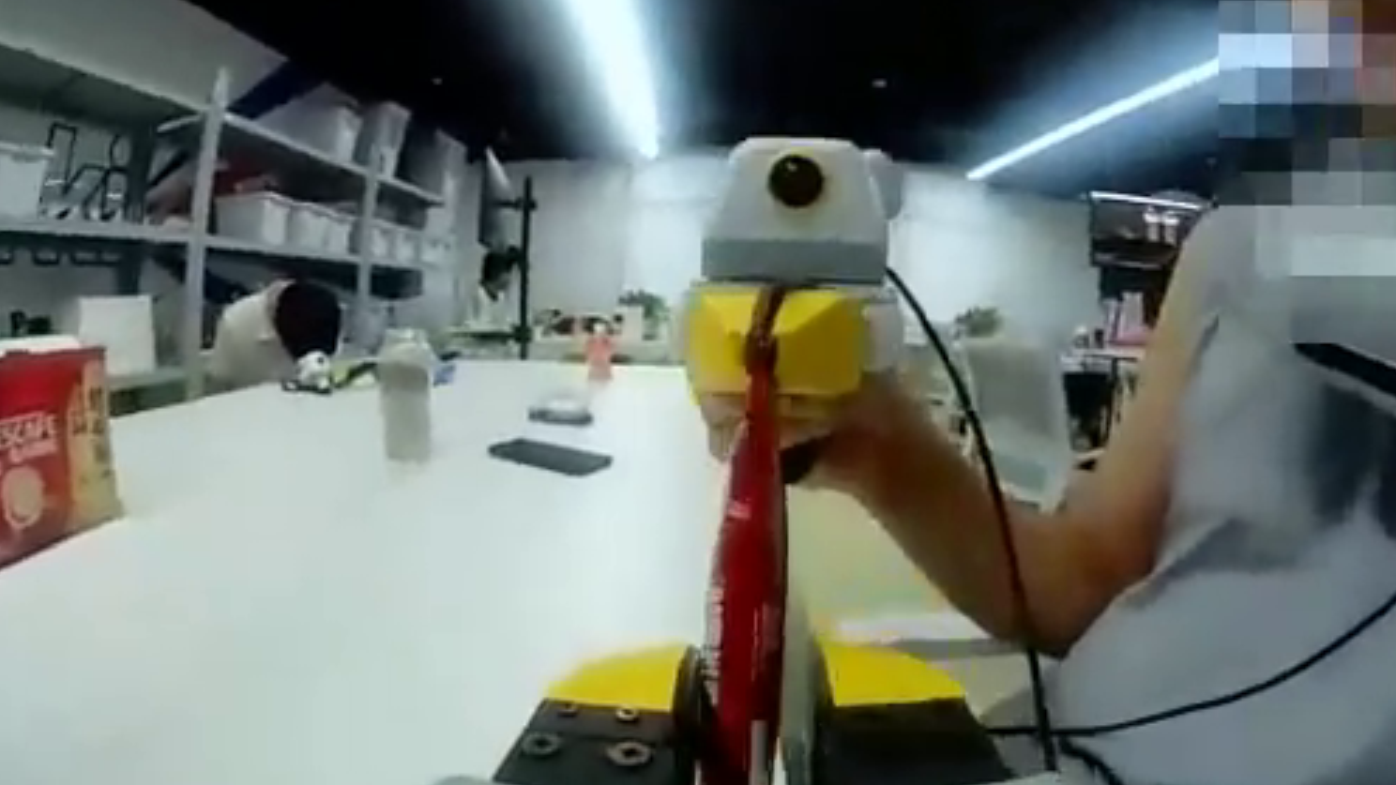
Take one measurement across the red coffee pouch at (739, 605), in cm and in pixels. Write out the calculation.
True span ≈ 1.3 cm
Opposite edges: (713, 604), (784, 607)
Apparent span = √((784 − 713)² + (607 − 604)²) = 71 px
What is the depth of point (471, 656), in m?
0.28
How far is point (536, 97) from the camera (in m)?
3.96
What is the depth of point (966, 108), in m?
3.94
